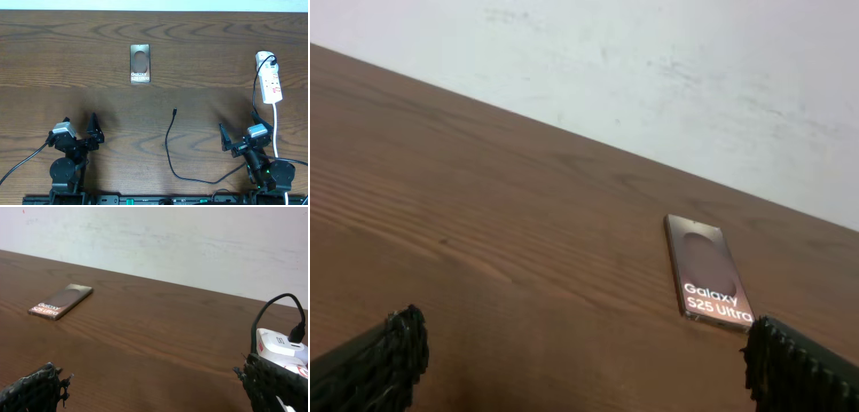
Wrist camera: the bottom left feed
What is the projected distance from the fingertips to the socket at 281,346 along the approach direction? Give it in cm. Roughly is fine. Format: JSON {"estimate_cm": 17}
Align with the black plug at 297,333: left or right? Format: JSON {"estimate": "right"}
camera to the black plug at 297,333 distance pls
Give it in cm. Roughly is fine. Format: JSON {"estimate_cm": 29}
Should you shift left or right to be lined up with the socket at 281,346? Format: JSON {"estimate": "right"}
